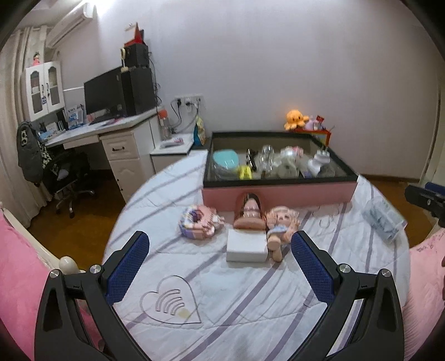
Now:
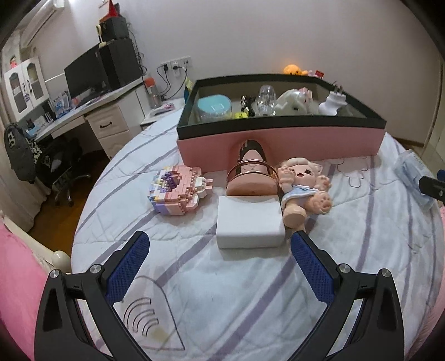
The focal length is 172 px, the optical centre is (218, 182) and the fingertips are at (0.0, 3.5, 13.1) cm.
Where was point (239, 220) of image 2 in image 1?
[241, 243]
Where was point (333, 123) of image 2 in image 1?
[313, 181]
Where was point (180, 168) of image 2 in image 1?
[202, 207]
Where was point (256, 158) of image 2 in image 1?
[254, 207]
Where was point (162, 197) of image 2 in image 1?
[190, 226]
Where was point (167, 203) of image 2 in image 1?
[193, 230]
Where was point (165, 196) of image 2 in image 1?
[193, 226]
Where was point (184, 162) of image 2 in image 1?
[204, 203]
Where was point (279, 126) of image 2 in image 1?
[272, 184]
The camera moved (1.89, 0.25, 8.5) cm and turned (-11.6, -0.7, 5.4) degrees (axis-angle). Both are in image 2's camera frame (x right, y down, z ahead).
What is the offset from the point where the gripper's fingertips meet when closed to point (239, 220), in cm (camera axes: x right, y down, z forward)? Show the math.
Same point in image 1: (241, 243)
Lens distortion: too large to triangulate
Estimated depth ≈ 11.5 cm
Right of the camera = (x − centre x) × depth ÷ focal length = (239 − 218) × 11.5 ÷ 172 = 1.4 cm
Down from the camera = (y − centre y) × depth ÷ focal length = (220 − 182) × 11.5 ÷ 172 = 2.5 cm
Offset = (right, down, depth) − fingertips = (1.4, 2.5, 11.5) − (0.0, 3.5, 13.1) = (1.4, -1.0, -1.6) cm
Is that point where the fingertips would close? maybe
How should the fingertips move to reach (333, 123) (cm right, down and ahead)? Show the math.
Same point in image 1: (313, 181)
Lens distortion: too large to triangulate
Estimated depth ≈ 15.1 cm
Right of the camera ≈ 12.7 cm
Down from the camera ≈ -6.6 cm
Offset = (right, down, depth) − fingertips = (12.7, -6.6, 15.1) − (0.0, 3.5, 13.1) = (12.7, -10.1, 2.0) cm
Is that point where the fingertips would close? no
